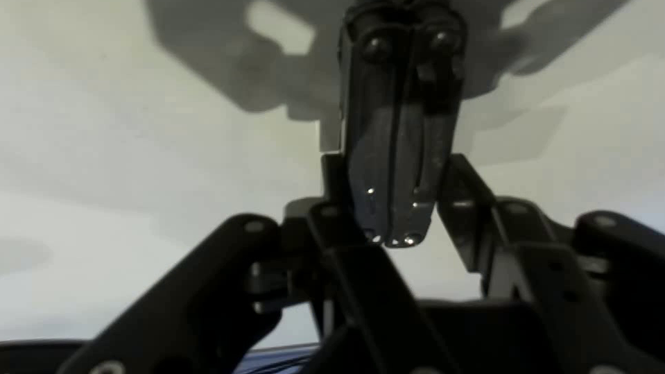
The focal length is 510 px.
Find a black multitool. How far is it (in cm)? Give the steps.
Pixel: (399, 109)
Opposite edges: (342, 114), (456, 124)
Size in pixels = √((456 - 342)² + (124 - 114)²) = 114 px
Real size ≈ 3.2 cm
Distance = focal length × real size / size in pixels = 510 × 3.2 / 114 = 14.3 cm
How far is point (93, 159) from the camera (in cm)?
17.0
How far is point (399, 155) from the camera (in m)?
0.147
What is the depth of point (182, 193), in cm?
19.3
